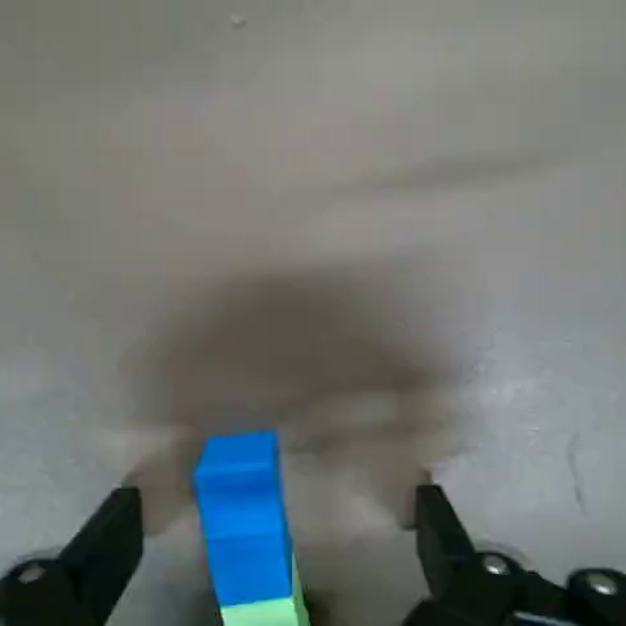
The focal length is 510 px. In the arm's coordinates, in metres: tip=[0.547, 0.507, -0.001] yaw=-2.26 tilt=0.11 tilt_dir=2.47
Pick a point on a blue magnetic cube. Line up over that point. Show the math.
Blue magnetic cube: at (238, 470)
Spot straight below the gripper: (283, 492)
Gap right in the picture ~ -0.008 m
Gap up in the picture ~ 0.026 m
Picture right, in the arm's axes = (cos(yaw), sin(yaw)) = (cos(-2.26), sin(-2.26)) = (-0.636, -0.772)
Picture up, in the arm's axes = (-sin(yaw), cos(yaw)) = (0.772, -0.636)
Move = gap right * picture right + gap up * picture up = -0.008 * (-0.636, -0.772) + 0.026 * (0.772, -0.636) = (0.025, -0.010) m
New position = tip + move = (0.547, 0.507) + (0.025, -0.010) = (0.572, 0.497) m
Distance to move = sqrt(0.025**2 + (-0.010)**2) = 0.027 m
Lined up before the move (within 0.02 m)? 0.027 >= 0.02, so no
